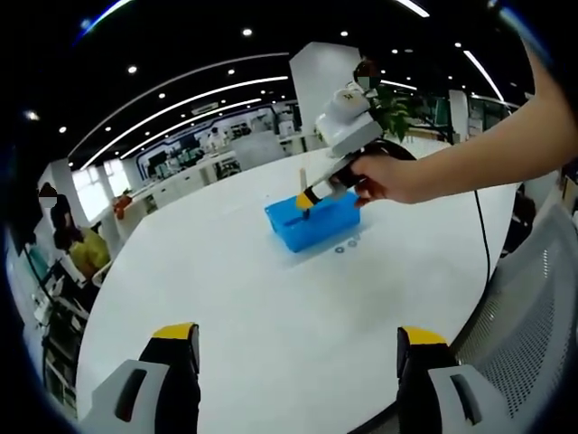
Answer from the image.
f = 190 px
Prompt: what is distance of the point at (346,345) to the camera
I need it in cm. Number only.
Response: 17.8

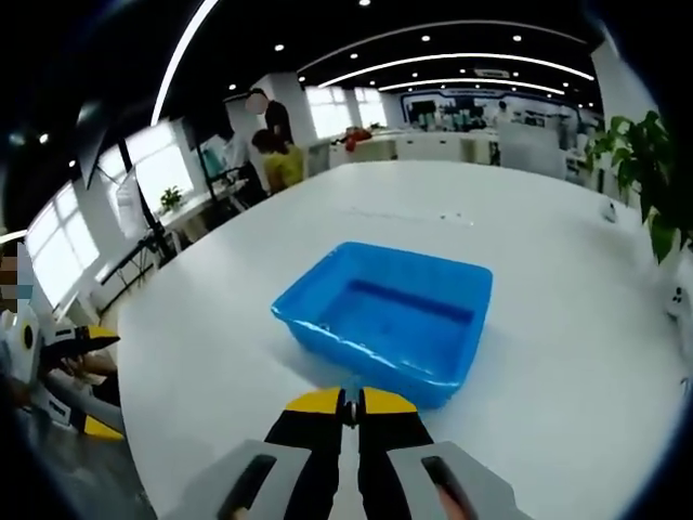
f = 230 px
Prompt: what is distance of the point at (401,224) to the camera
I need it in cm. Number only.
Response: 38.8

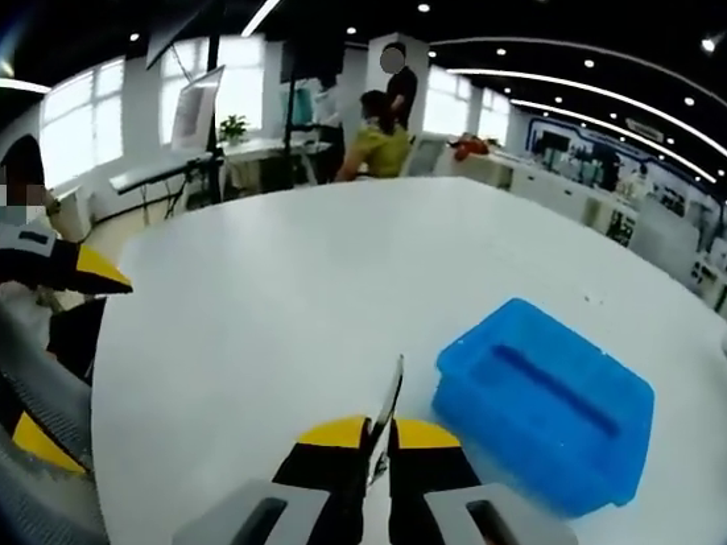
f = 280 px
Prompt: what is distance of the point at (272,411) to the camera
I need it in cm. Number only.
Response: 17.5

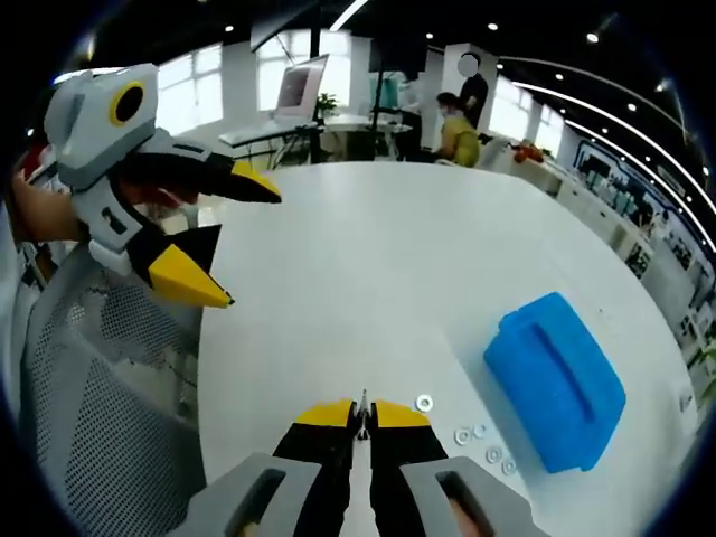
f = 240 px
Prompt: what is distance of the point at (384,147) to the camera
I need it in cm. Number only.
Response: 202.3

